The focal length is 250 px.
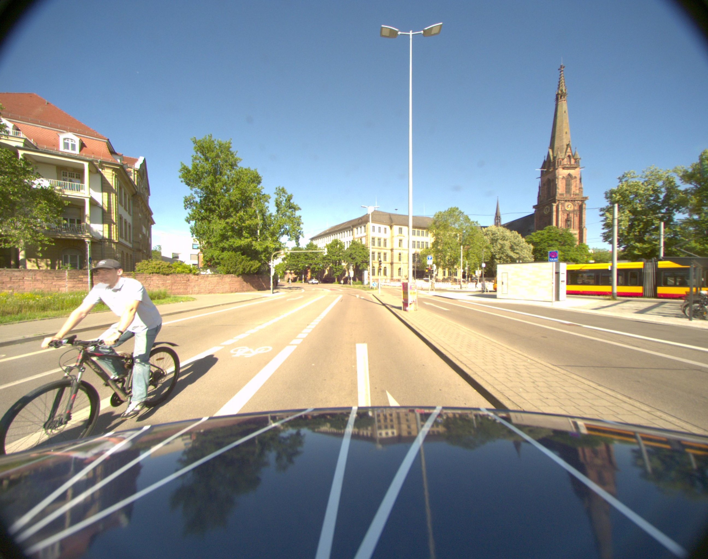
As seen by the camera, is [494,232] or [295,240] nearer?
[295,240]

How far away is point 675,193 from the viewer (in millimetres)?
40068

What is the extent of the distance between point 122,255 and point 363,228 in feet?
190

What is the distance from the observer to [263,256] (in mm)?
34476

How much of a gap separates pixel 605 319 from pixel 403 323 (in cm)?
898

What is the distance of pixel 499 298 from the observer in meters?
20.0

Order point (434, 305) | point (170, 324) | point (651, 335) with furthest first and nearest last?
point (434, 305) → point (170, 324) → point (651, 335)

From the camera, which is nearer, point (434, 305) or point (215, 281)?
point (434, 305)

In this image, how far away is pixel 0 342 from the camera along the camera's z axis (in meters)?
7.03

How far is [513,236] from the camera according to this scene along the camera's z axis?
6345 centimetres

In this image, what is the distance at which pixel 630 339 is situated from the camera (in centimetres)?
723

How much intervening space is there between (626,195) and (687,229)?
9.38 m

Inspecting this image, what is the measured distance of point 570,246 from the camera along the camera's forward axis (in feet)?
248

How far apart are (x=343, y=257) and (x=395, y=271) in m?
17.6

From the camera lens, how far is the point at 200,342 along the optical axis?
7.20 metres

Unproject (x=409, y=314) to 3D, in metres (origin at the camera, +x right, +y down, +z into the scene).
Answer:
(2.31, 1.36, 10.66)

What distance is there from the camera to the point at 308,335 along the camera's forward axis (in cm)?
773

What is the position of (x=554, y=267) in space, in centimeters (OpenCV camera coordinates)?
(1367, -100, 1707)

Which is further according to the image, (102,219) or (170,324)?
(102,219)

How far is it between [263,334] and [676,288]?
1217 inches

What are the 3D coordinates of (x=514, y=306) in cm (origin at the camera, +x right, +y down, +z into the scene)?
(997, 149, 1555)

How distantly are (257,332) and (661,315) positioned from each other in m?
18.2

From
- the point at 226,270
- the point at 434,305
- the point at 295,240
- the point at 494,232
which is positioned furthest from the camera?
the point at 494,232
